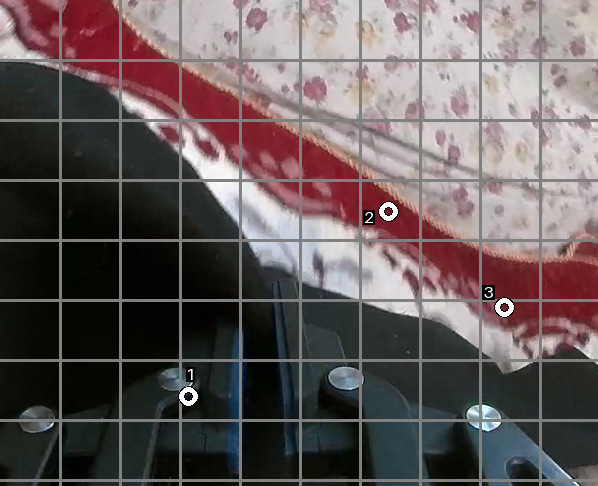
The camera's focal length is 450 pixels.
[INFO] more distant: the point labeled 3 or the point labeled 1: the point labeled 3
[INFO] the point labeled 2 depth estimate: 47 cm
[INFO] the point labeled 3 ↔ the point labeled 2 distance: 22 cm
